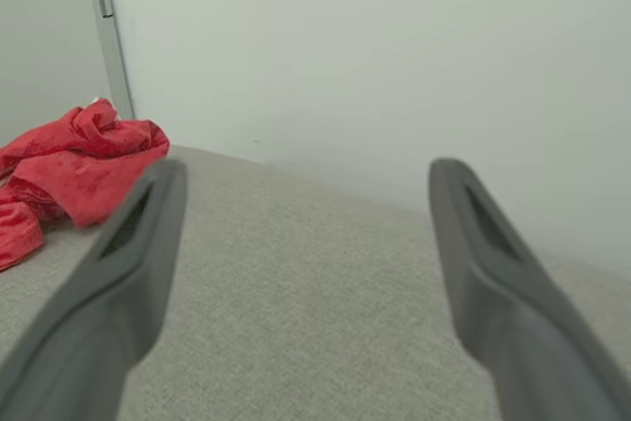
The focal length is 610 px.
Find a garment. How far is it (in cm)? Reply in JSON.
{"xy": [69, 165], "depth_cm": 46.4}
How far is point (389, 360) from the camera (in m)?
0.318
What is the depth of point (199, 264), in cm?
41.3
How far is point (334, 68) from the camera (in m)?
0.696
